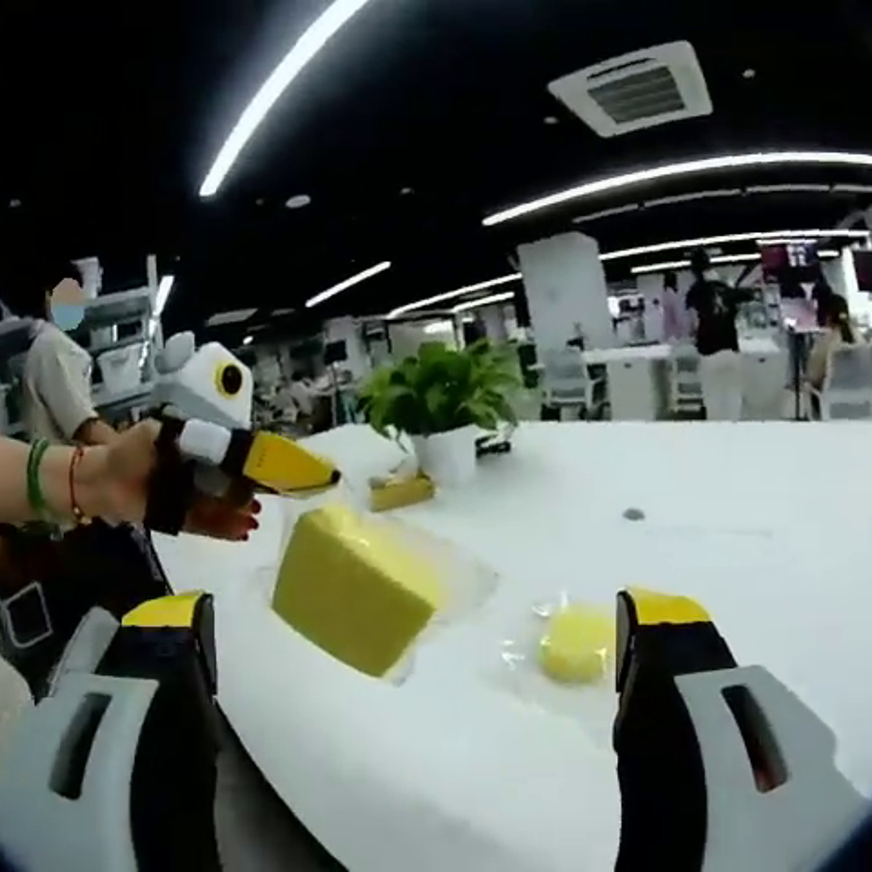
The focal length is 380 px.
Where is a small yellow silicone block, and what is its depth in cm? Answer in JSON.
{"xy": [358, 591], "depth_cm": 18.2}
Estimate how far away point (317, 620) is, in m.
0.191
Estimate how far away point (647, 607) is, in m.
0.081
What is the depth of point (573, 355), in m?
3.284
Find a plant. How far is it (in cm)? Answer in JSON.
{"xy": [442, 389], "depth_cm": 79.7}
